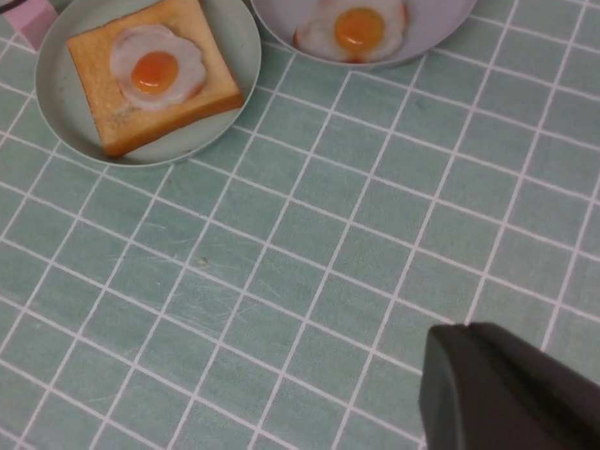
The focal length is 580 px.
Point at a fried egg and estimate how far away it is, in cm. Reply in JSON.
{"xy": [352, 28], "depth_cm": 47.2}
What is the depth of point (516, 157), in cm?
42.8
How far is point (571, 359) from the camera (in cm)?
37.7
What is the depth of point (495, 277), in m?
0.40
